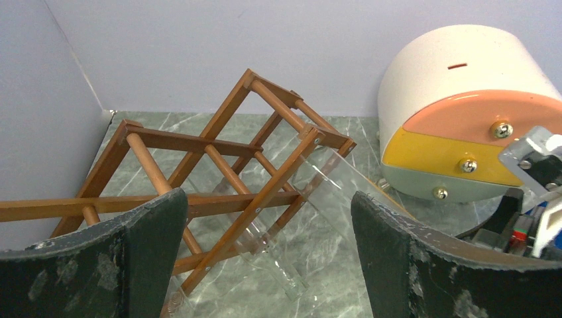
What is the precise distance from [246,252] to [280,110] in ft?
0.690

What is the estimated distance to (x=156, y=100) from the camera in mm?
621

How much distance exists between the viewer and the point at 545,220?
0.180 m

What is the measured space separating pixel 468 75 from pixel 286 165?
26.1 cm

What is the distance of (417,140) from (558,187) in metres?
0.235

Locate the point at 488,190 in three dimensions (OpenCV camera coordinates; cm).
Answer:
(33.7, 4.8, 45.7)

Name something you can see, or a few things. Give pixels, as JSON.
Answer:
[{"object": "bottle", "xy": [331, 179]}]

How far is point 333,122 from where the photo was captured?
0.640 meters

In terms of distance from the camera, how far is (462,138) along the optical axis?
38.4cm

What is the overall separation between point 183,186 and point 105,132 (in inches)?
9.34

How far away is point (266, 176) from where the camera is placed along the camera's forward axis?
54.3cm

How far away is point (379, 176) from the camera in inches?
21.97

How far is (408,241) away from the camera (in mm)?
86

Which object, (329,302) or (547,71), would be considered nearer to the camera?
(329,302)

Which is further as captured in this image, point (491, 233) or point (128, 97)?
point (128, 97)

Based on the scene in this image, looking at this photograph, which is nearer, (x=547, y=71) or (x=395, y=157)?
(x=395, y=157)

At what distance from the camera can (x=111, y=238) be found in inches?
3.21

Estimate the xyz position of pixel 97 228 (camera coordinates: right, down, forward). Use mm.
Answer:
(-57, 21, 89)
